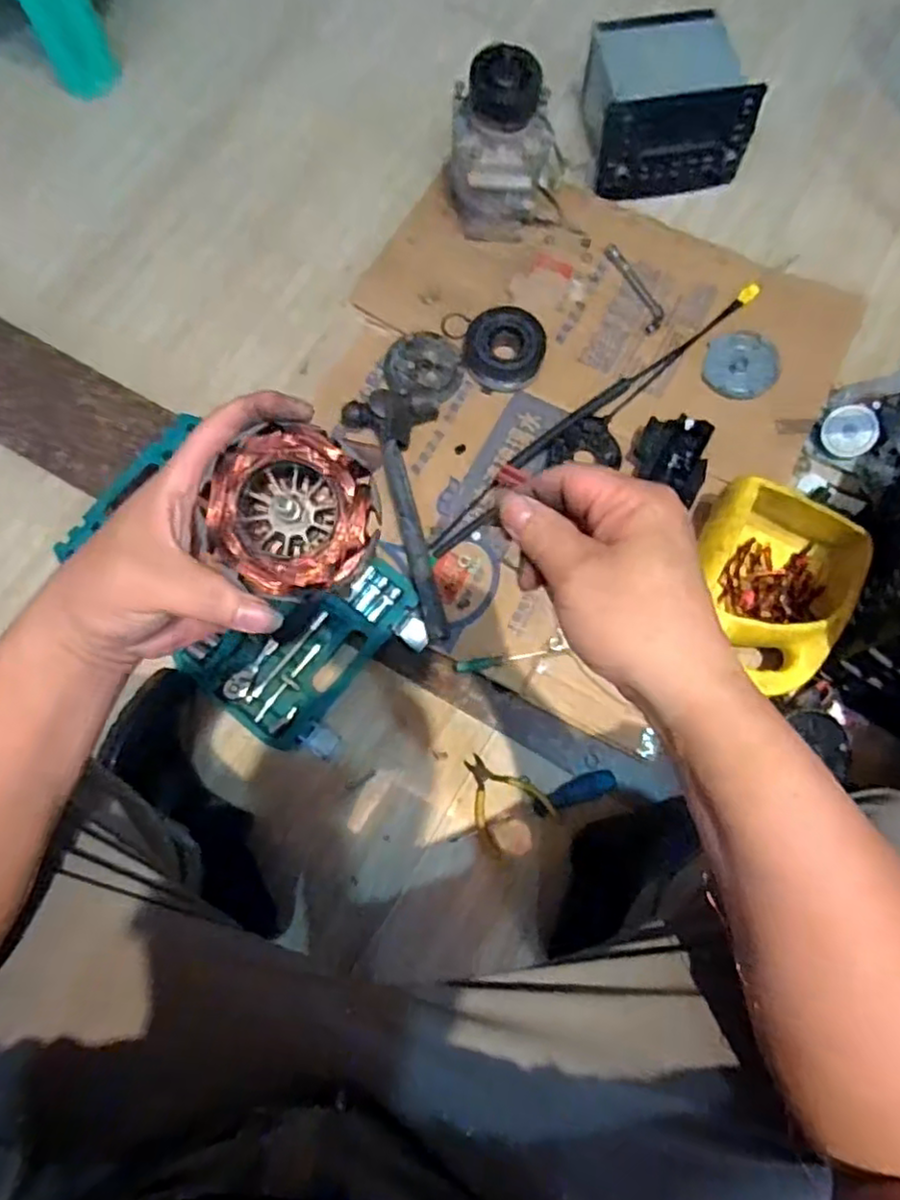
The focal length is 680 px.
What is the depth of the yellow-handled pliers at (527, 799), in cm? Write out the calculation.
Edges: (472, 753), (519, 854)
Physical size across the view ≈ 12.8 cm
Size in the image = √((519 − 472)² + (854 − 753)²) = 111 px
Depth = focal length × physical size ÷ size in the image = 680 × 12.8 ÷ 111 = 78.4 cm
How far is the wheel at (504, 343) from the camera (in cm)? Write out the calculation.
Edges: (504, 305), (504, 392)
Physical size across the view ≈ 11.3 cm
Size in the image = 392 − 305 = 87 px
Depth = focal length × physical size ÷ size in the image = 680 × 11.3 ÷ 87 = 88.3 cm
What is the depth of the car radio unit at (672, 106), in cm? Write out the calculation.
Edges: (670, 13), (670, 196)
Physical size across the view ≈ 25.9 cm
Size in the image = 196 − 13 = 183 px
Depth = focal length × physical size ÷ size in the image = 680 × 25.9 ÷ 183 = 96.2 cm
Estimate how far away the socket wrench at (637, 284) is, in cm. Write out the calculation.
Edges: (611, 243), (659, 329)
Physical size across the view ≈ 13.4 cm
Size in the image = √((659 − 611)² + (329 − 243)²) = 98 px
Depth = focal length × physical size ÷ size in the image = 680 × 13.4 ÷ 98 = 93.0 cm
